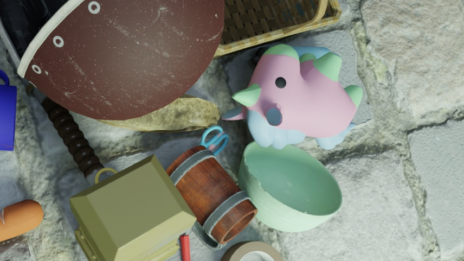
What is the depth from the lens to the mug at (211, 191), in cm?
66.4
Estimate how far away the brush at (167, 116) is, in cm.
68.0
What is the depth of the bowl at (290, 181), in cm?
69.9
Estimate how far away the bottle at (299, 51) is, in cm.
77.3
